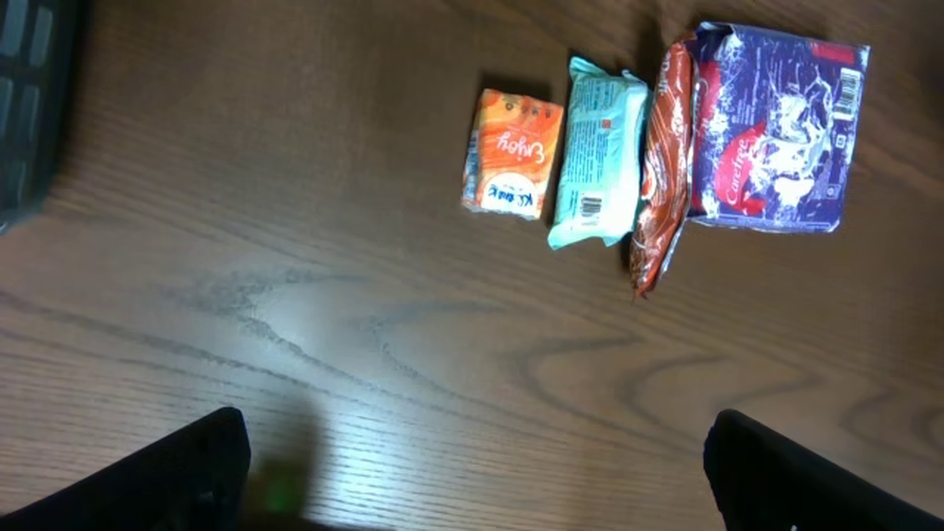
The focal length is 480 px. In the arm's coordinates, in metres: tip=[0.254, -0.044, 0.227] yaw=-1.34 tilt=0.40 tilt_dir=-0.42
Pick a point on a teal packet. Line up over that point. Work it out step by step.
Teal packet: at (601, 176)
Where the gripper would land: (386, 266)
Gap right in the image: about 0.134 m
Gap up in the image: about 0.062 m
Image right, in the arm's axes = (cos(yaw), sin(yaw)) = (cos(-1.34), sin(-1.34)) = (0.229, -0.973)
Image up, in the arm's axes = (-sin(yaw), cos(yaw)) = (0.973, 0.229)
Move = gap right * image right + gap up * image up = 0.134 * (0.229, -0.973) + 0.062 * (0.973, 0.229) = (0.091, -0.116) m
New position = tip + move = (0.254, -0.044) + (0.091, -0.116) = (0.345, -0.160) m
Distance to move = sqrt(0.091^2 + (-0.116)^2) = 0.147 m
Lined up to begin with (within 0.02 m)? 0.147 >= 0.02, so no
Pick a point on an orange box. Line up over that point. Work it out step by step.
Orange box: at (516, 130)
Where the gripper would land: (386, 266)
Gap right in the image: about 0.078 m
Gap up in the image: about 0.088 m
Image right, in the arm's axes = (cos(yaw), sin(yaw)) = (cos(-1.34), sin(-1.34)) = (0.229, -0.973)
Image up, in the arm's axes = (-sin(yaw), cos(yaw)) = (0.973, 0.229)
Move = gap right * image right + gap up * image up = 0.078 * (0.229, -0.973) + 0.088 * (0.973, 0.229) = (0.103, -0.056) m
New position = tip + move = (0.254, -0.044) + (0.103, -0.056) = (0.357, -0.100) m
Distance to move = sqrt(0.103^2 + (-0.056)^2) = 0.117 m
Lined up to begin with (within 0.02 m)? 0.117 >= 0.02, so no
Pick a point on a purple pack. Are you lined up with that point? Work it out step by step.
Purple pack: at (778, 95)
Where the gripper would land: (386, 266)
Gap right in the image: about 0.244 m
Gap up in the image: about 0.115 m
Image right, in the arm's axes = (cos(yaw), sin(yaw)) = (cos(-1.34), sin(-1.34)) = (0.229, -0.973)
Image up, in the arm's axes = (-sin(yaw), cos(yaw)) = (0.973, 0.229)
Move = gap right * image right + gap up * image up = 0.244 * (0.229, -0.973) + 0.115 * (0.973, 0.229) = (0.168, -0.211) m
New position = tip + move = (0.254, -0.044) + (0.168, -0.211) = (0.422, -0.255) m
Distance to move = sqrt(0.168^2 + (-0.211)^2) = 0.270 m
Lined up (within 0.02 m)? 0.270 >= 0.02, so no
